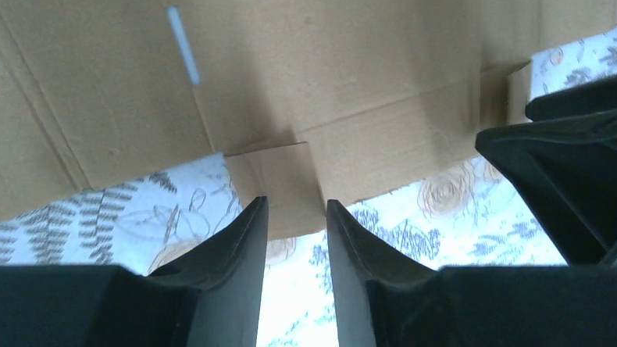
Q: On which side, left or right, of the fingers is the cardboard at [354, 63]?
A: right
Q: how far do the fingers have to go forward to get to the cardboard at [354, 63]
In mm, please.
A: 50 mm
